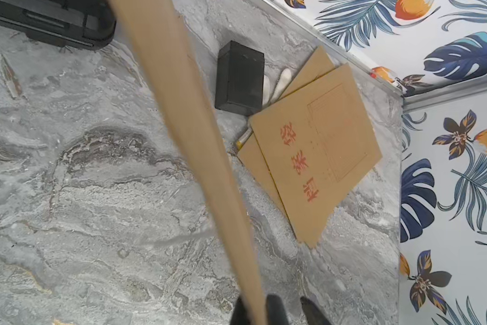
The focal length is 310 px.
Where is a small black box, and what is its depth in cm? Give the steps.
Pixel: (242, 61)
Edges: (237, 113), (242, 45)
Apparent size = √((242 - 237)² + (113 - 45)²) = 68 px
True size ≈ 10.8 cm
Depth = focal length × true size / apparent size = 310 × 10.8 / 68 = 49.2 cm
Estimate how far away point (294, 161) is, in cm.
59.3
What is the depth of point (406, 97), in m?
0.926
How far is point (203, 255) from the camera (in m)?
0.471
